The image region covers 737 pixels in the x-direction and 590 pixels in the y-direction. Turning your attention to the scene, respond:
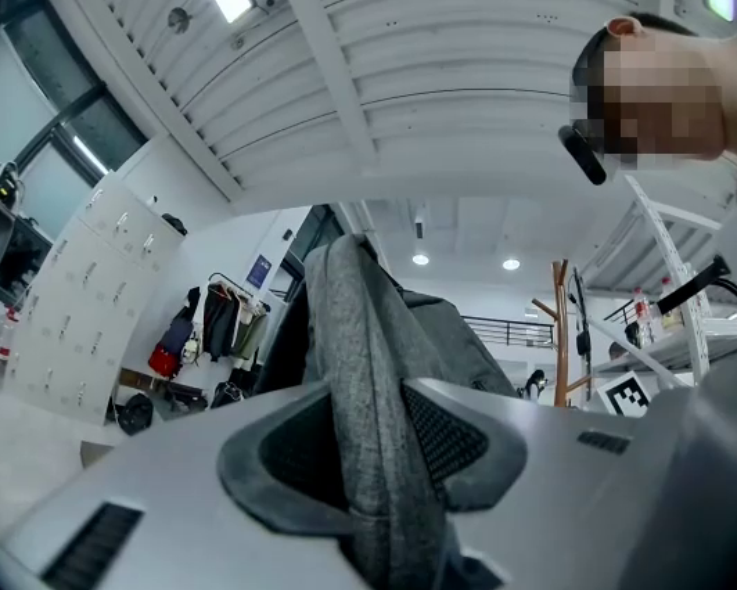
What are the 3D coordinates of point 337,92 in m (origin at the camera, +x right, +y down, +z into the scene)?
(-0.230, -1.447, 1.107)

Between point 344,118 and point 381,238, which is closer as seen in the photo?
point 344,118

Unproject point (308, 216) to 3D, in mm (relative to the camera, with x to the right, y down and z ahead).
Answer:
(-1535, -1977, 4965)

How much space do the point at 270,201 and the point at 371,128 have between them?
1.532 m

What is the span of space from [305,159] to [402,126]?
1063mm

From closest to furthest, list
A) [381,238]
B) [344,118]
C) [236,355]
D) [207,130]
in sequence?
1. [344,118]
2. [207,130]
3. [236,355]
4. [381,238]

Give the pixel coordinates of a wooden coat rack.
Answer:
(561, 330)

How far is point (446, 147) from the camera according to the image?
1424 mm

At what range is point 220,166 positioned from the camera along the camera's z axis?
2119 millimetres

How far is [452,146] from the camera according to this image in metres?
1.394

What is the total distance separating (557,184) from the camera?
1312 mm

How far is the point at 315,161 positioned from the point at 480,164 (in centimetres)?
158.6

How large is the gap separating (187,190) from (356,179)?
2.119m

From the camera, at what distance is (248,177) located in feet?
7.393

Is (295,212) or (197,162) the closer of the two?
(197,162)

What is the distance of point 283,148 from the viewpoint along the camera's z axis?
1790 mm

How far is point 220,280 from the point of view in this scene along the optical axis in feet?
8.065

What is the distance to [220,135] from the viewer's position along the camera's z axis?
1.686 meters
